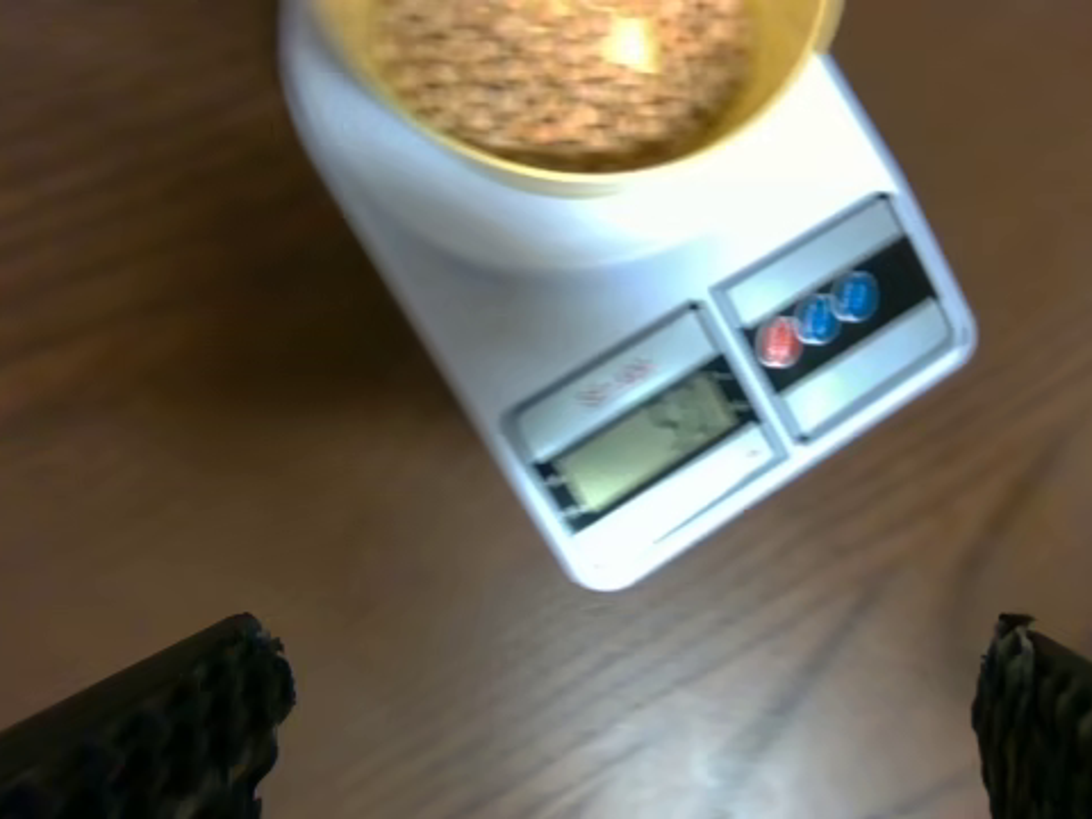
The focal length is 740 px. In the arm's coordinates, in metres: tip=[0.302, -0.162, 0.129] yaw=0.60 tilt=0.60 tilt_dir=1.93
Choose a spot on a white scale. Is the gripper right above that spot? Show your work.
White scale: pixel (683, 328)
Where the gripper would land: (568, 579)
Gap right in the picture ≈ 0.031 m
Gap up in the picture ≈ 0.073 m
Picture right, in the arm's axes = (cos(yaw), sin(yaw)) = (cos(0.60), sin(0.60)) = (0.825, 0.565)
Picture up, in the arm's axes = (-sin(yaw), cos(yaw)) = (-0.565, 0.825)
Move = gap right × picture right + gap up × picture up = 0.031 × (0.825, 0.565) + 0.073 × (-0.565, 0.825) = (-0.016, 0.078) m
Goal = tip + move = (0.302, -0.162) + (-0.016, 0.078) = (0.286, -0.084) m
Distance to move = √((-0.016)² + 0.078²) = 0.080 m
Lined up (within 0.02 m)? 0.080 ≥ 0.02, so no
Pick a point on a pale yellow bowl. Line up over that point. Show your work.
Pale yellow bowl: pixel (783, 48)
Where the gripper would land: (568, 579)
Gap right in the picture ≈ 0.044 m
Gap up in the picture ≈ 0.132 m
Picture right, in the arm's axes = (cos(yaw), sin(yaw)) = (cos(0.60), sin(0.60)) = (0.825, 0.565)
Picture up, in the arm's axes = (-sin(yaw), cos(yaw)) = (-0.565, 0.825)
Move = gap right × picture right + gap up × picture up = 0.044 × (0.825, 0.565) + 0.132 × (-0.565, 0.825) = (-0.038, 0.134) m
Goal = tip + move = (0.302, -0.162) + (-0.038, 0.134) = (0.264, -0.028) m
Distance to move = √((-0.038)² + 0.134²) = 0.139 m
Already lined up (within 0.02 m)? 0.139 ≥ 0.02, so no
